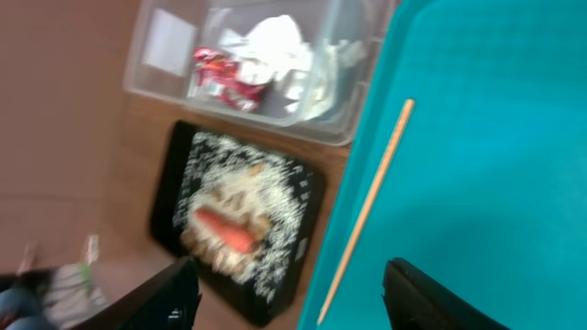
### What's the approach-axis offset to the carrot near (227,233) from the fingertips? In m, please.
In the gripper's forward direction, the gap from the tips to the carrot near (227,233) measures 0.227 metres.

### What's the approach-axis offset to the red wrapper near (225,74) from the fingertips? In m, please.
In the gripper's forward direction, the gap from the tips to the red wrapper near (225,74) measures 0.336 metres.

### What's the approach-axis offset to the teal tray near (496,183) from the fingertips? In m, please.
In the gripper's forward direction, the gap from the tips to the teal tray near (496,183) measures 0.135 metres.

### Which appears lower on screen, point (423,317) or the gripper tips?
In the shot, point (423,317) appears lower than the gripper tips.

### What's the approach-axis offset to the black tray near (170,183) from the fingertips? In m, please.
In the gripper's forward direction, the gap from the tips to the black tray near (170,183) measures 0.345 metres.

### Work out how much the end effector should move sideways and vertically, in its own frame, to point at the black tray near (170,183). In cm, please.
To line the gripper up with the black tray near (170,183) in its own frame, it should move 19.5 centimetres left and 15.5 centimetres down.

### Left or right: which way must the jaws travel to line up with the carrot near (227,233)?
Measured against the claw, the carrot near (227,233) lies left.

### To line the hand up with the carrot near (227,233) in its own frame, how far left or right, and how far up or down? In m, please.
To line the gripper up with the carrot near (227,233) in its own frame, it should move 0.079 metres left and 0.160 metres down.

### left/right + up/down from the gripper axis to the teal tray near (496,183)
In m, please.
The sideways and vertical offset from the gripper's axis to the teal tray near (496,183) is 0.162 metres right and 0.040 metres down.

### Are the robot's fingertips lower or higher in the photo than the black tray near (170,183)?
The robot's fingertips are lower in the photo.

